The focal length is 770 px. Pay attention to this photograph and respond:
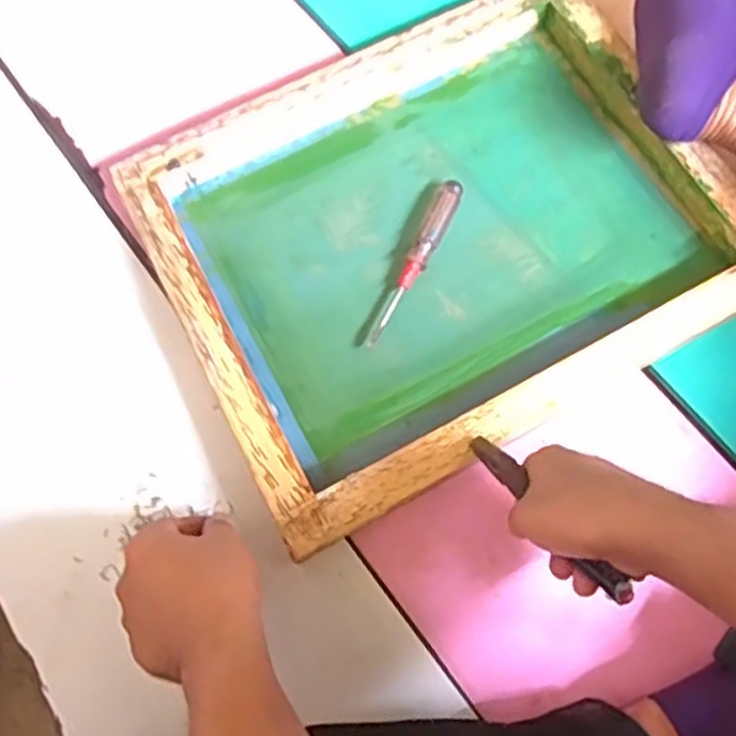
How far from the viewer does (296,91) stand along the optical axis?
26.51 inches

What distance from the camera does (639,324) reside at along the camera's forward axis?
0.623 m

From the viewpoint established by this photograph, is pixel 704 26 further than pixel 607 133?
No

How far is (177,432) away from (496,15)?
1.523 feet

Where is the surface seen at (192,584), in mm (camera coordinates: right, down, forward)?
(-109, 134, 488)

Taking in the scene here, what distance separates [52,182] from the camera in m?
0.699

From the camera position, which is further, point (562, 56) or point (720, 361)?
point (562, 56)

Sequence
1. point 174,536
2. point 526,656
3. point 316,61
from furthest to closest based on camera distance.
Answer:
1. point 316,61
2. point 526,656
3. point 174,536

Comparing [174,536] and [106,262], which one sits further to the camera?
[106,262]

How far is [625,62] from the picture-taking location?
2.210 ft

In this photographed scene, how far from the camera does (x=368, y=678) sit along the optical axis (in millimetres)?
563

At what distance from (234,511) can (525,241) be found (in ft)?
1.093

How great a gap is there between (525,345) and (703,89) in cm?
25.0

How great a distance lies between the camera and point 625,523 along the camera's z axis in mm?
438

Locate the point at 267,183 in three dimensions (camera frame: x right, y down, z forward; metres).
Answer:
(-0.091, -0.167, 0.691)

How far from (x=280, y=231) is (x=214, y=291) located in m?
0.080

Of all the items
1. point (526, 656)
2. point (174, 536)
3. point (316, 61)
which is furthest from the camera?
point (316, 61)

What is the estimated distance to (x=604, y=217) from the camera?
0.665 meters

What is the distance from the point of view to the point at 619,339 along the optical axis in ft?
2.050

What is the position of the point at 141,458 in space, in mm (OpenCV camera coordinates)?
(-182, 72, 627)

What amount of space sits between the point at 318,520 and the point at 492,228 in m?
0.293

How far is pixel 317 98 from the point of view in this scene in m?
0.680

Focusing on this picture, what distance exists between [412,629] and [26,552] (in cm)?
30.2
